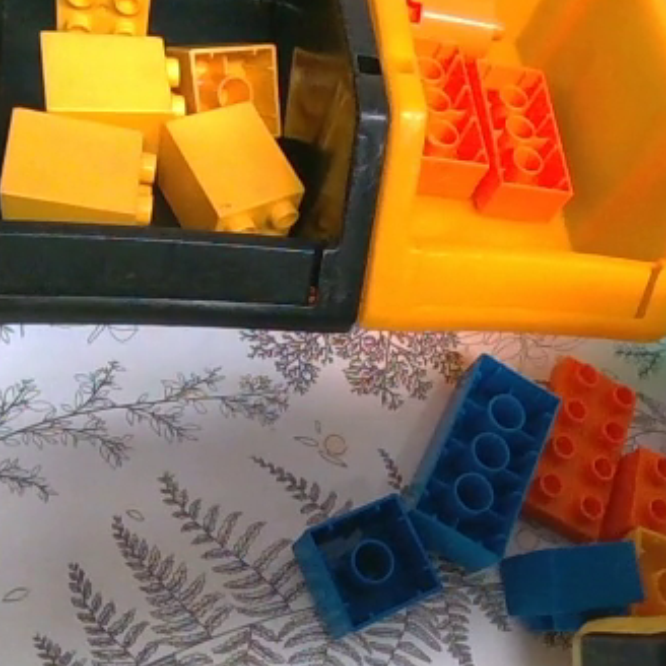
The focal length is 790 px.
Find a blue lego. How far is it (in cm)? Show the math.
Location: (364, 561)
Endpoints: (308, 590), (420, 540)
Span in the image = √((420 − 308)² + (590 − 540)²) = 123 px
Physical span ≈ 3.6 cm
Depth = focal length × physical span / span in the image = 790 × 3.6 / 123 = 23.1 cm
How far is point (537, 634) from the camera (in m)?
0.258
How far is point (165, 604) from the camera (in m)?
0.227
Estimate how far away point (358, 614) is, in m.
0.225
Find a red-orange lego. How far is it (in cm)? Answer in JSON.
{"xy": [571, 486], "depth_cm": 27.2}
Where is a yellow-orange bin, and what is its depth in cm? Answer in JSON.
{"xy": [583, 5], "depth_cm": 31.8}
